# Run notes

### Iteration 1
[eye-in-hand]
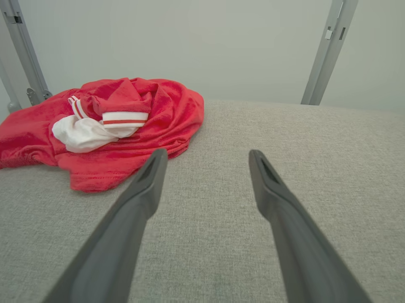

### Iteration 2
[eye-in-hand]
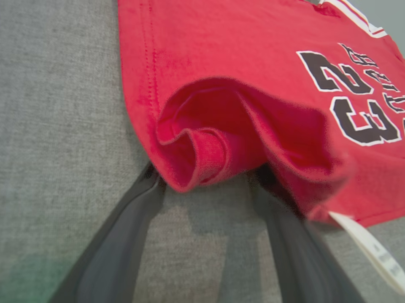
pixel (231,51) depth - 13.9 centimeters.
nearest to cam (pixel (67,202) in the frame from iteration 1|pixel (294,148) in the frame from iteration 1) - Pixel (67,202) in the frame from iteration 1.
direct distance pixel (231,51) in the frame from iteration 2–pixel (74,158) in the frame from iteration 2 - 11.7 centimeters.
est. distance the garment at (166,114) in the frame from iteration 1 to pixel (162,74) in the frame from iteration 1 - 50.5 centimeters.
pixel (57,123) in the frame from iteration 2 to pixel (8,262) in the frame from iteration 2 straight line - 5.1 centimeters.
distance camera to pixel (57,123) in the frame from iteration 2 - 8.0 centimeters.
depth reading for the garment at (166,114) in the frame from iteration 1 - 26.8 centimeters.
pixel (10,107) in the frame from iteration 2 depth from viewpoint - 7.6 centimeters.
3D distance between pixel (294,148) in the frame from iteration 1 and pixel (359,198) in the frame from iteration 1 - 9.8 centimeters.
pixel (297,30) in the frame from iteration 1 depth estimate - 61.2 centimeters.
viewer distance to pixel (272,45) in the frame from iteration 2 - 16.2 centimeters.
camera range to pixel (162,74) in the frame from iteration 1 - 71.2 centimeters.
